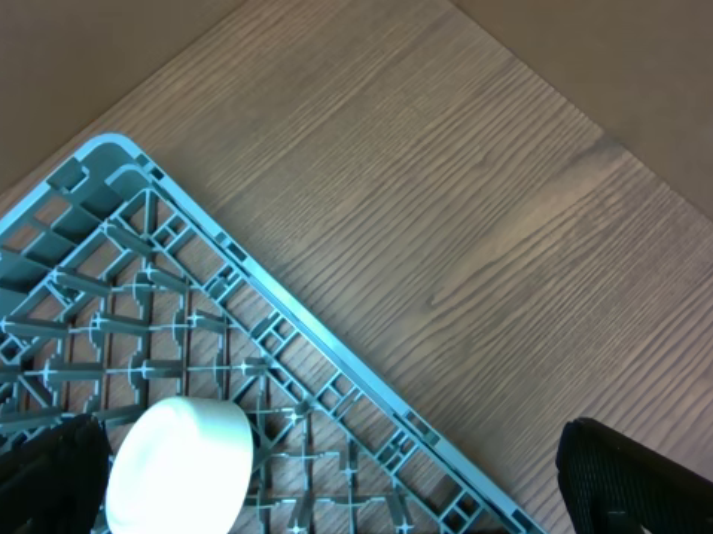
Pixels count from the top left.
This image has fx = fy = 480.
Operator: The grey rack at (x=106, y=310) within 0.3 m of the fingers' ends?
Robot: No
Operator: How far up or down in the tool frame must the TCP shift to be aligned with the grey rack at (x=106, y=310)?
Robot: 0.155 m down
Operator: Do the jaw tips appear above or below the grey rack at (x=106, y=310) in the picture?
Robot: Below
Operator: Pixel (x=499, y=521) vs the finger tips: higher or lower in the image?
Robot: Lower
